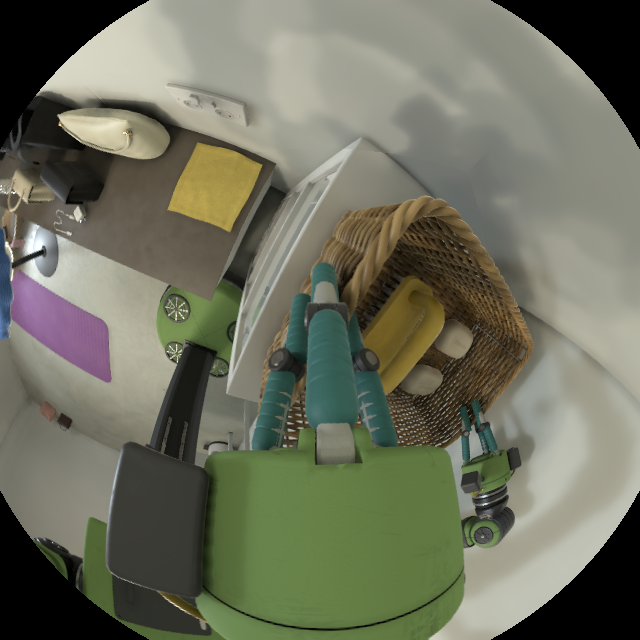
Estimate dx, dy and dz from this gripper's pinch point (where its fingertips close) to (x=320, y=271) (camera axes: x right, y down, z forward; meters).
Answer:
(-0.002, -0.016, -0.015)

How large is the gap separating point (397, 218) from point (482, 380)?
1.158ft

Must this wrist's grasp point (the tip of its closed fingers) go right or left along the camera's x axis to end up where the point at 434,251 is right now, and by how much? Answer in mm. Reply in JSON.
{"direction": "right", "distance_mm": 101}

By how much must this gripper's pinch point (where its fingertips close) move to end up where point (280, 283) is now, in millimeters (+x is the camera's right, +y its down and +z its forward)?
(-47, -31, 111)

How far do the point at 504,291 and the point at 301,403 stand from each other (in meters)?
0.245

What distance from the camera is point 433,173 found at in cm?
18.0

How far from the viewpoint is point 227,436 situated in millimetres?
1638

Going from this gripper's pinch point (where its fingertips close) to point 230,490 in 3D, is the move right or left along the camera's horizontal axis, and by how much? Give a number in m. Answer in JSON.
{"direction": "left", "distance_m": 0.020}

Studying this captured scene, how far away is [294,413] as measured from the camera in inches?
9.18

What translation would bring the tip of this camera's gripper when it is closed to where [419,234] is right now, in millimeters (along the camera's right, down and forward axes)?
(80, -60, 27)

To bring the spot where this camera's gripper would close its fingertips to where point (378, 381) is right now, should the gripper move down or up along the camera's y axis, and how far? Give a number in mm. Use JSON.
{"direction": "down", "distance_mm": 40}

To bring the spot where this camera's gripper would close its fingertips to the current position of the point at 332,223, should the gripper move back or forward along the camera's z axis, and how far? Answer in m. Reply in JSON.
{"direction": "forward", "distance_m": 0.092}

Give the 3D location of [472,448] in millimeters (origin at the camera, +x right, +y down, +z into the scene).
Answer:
(328, 276, 331)

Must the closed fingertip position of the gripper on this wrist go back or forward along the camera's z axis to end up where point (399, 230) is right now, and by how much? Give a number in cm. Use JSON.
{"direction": "back", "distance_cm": 3.7}

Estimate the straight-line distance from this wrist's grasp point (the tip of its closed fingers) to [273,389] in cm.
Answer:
6.0

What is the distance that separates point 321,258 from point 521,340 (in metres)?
0.334

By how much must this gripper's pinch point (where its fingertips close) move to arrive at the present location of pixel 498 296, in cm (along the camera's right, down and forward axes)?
(17.7, -1.3, 3.7)

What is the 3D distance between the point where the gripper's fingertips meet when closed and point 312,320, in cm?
5.4

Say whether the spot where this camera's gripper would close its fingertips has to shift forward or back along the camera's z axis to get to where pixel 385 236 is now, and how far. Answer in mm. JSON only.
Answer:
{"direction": "back", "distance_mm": 35}

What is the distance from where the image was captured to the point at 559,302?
180 millimetres
